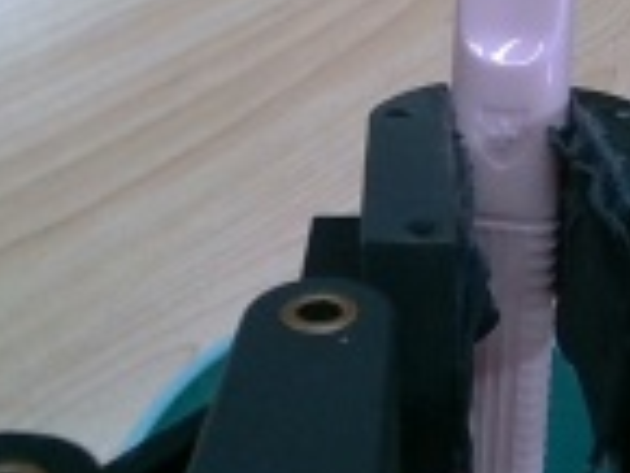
Is point (375, 32) nearer to the camera than the toothbrush located at (510, 2), or the other way round? Answer: The toothbrush located at (510, 2) is nearer.
How much distance separates the camera from point (436, 457)? Report lengths in millimeters. Answer: I'd say 82 mm.
Straight-line distance, point (610, 431) to point (367, 401)? Report lengths in millimeters. Answer: Best guess: 29 mm.
I want the one farther from the camera, point (584, 119) or point (367, 401). Answer: Point (584, 119) is further.
What's the depth to point (427, 310)? Report lengths in millimeters. Answer: I'd estimate 78 mm.
